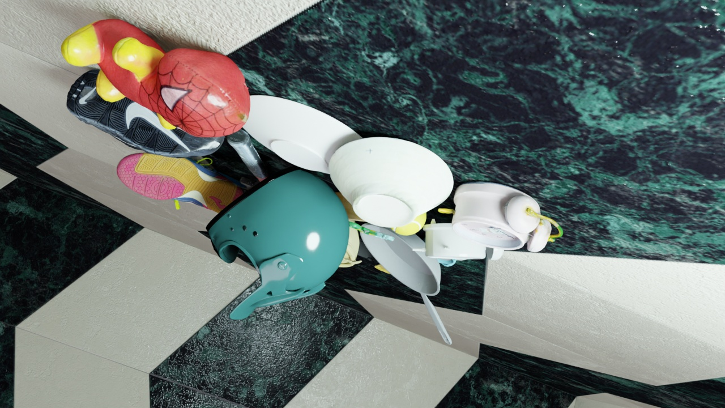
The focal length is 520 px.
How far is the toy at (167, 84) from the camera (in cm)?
62.4
